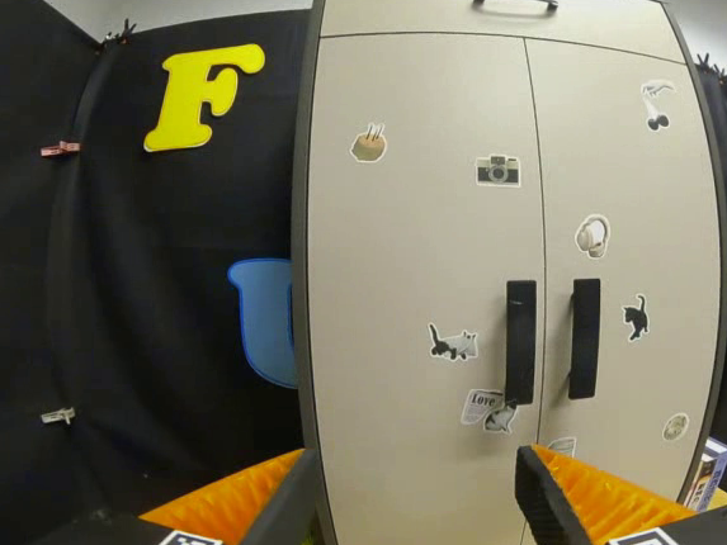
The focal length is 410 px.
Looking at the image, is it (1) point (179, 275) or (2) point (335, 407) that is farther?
(1) point (179, 275)

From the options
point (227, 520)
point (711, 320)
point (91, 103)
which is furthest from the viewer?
point (91, 103)

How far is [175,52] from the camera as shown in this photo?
2.758ft

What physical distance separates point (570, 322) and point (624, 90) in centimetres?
34.4

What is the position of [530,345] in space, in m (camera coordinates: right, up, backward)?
(0.166, -0.085, -0.376)

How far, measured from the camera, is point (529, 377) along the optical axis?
377 mm

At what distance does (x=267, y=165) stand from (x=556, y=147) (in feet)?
2.02

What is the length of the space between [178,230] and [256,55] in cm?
51.1

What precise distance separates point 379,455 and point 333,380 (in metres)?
0.12

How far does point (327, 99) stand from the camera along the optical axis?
43.2 centimetres

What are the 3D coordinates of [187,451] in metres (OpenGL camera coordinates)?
(-0.442, -0.492, -0.837)

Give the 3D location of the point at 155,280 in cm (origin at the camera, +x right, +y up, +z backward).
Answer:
(-46.9, -2.3, -82.8)

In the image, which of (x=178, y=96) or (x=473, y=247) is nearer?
(x=473, y=247)

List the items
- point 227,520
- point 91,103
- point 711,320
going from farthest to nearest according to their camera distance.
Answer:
point 91,103 > point 711,320 > point 227,520

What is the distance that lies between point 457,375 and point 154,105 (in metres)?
0.96

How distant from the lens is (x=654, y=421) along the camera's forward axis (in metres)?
0.38

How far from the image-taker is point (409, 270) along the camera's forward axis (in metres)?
0.42

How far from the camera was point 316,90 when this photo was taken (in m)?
0.43

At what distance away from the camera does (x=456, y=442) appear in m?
0.42

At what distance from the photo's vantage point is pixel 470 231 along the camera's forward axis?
1.360 ft

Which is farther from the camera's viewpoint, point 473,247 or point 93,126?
point 93,126

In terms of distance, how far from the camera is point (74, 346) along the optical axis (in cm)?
78.5

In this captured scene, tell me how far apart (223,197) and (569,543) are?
2.881 ft
